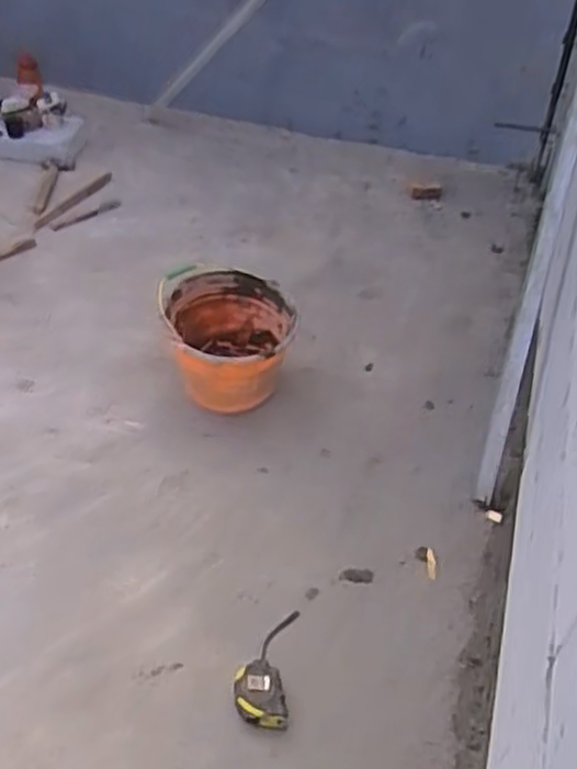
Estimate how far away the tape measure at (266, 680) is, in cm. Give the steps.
Endpoints: (293, 610), (279, 730)
True size ≈ 19.3 cm
Apparent size = sqrt((293 - 279)^2 + (730 - 610)^2) = 121 px
Focal length ≈ 780 px
Distance = focal length * true size / apparent size = 780 * 19.3 / 121 = 124.4 cm
